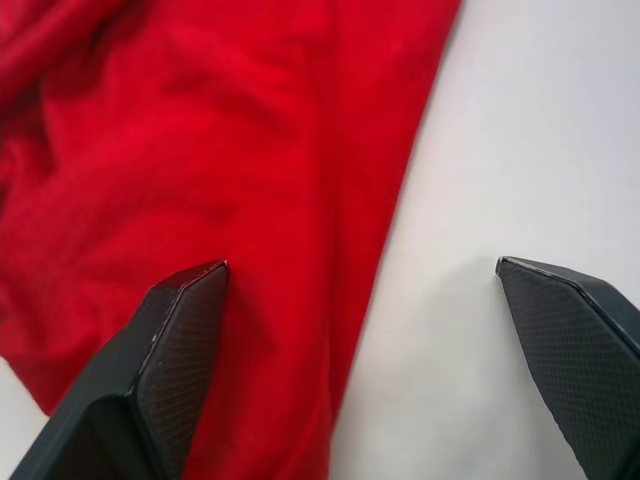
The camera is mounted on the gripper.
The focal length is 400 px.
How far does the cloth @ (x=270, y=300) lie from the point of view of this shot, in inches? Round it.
4 in.

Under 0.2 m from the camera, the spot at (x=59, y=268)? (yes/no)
Yes.

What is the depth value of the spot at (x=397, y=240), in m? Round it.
0.11 m.

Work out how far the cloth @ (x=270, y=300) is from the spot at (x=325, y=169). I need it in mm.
37 mm.

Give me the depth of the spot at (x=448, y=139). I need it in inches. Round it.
4 in.

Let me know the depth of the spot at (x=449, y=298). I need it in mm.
104 mm.

